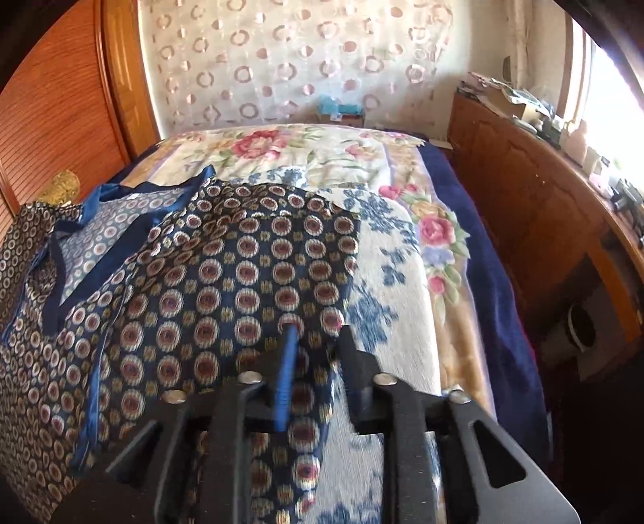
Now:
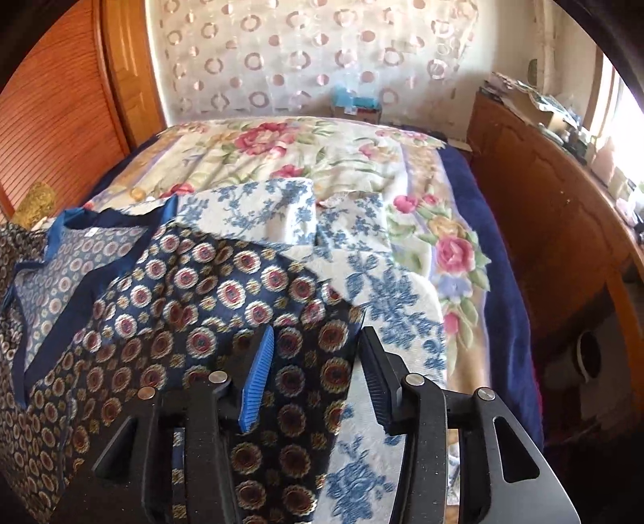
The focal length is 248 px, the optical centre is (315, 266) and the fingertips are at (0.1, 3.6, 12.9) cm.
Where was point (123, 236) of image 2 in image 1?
[166, 194]
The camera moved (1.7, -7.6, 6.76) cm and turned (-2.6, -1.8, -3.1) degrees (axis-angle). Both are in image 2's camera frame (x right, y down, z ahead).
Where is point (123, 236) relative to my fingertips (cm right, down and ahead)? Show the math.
In image 1: (166, 194)
Lens distortion: too large to triangulate
Estimated depth ≈ 17.6 cm
Right of the camera ≈ -17.7 cm
Down from the camera ≈ -2.8 cm
Offset = (right, down, depth) − fingertips = (-17.7, -2.8, 17.6) − (0.1, 3.6, 12.9) = (-17.8, -6.4, 4.7) cm
If I closed now, would that point be between the fingertips? no
